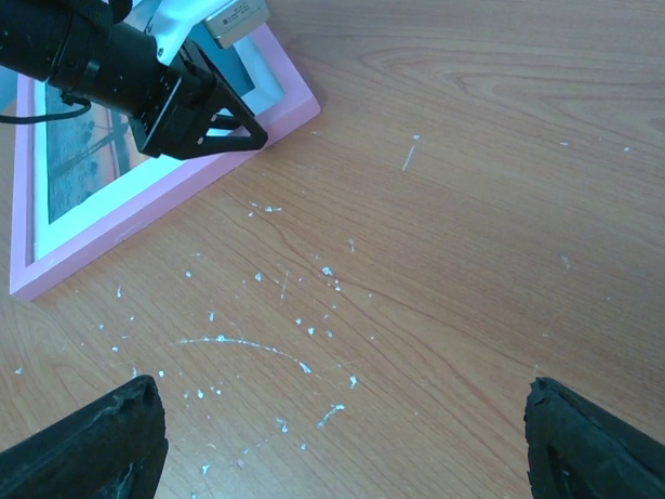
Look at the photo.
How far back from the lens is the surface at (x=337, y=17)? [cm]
about 42.7 cm

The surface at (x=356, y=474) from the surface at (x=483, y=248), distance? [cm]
about 15.4 cm

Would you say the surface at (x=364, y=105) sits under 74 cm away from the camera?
yep

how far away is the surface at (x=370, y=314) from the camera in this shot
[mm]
about 275 mm

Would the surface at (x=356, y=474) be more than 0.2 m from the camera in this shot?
yep

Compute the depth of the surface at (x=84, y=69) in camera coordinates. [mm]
about 256 mm

